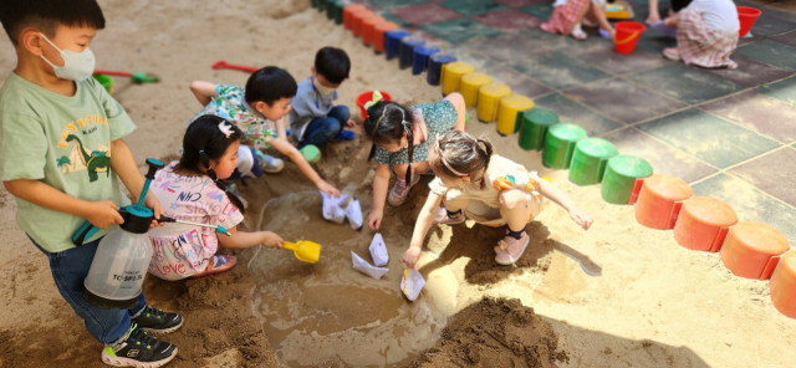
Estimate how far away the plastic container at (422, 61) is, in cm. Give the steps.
Edge pixels: (433, 45), (412, 73)
Actual span: about 27.2 cm
Span in the image = sqrt((433 - 412)^2 + (73 - 45)^2) = 35 px
Focal length: about 520 px
Depth = focal length * actual span / span in the image = 520 * 27.2 / 35 = 404.1 cm
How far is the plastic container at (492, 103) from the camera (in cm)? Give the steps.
Edge pixels: (493, 82), (493, 122)
Actual span: about 26.2 cm
Span in the image = 122 - 82 = 40 px
Depth = focal length * actual span / span in the image = 520 * 26.2 / 40 = 340.6 cm
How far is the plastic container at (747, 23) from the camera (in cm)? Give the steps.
Edge pixels: (745, 5), (745, 36)
Actual span: about 24.9 cm
Span in the image = 36 - 5 = 31 px
Depth = focal length * actual span / span in the image = 520 * 24.9 / 31 = 417.7 cm
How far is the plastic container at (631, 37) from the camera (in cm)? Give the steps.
Edge pixels: (629, 20), (629, 54)
Actual span: about 26.3 cm
Span in the image = 54 - 20 = 34 px
Depth = focal length * actual span / span in the image = 520 * 26.3 / 34 = 402.2 cm
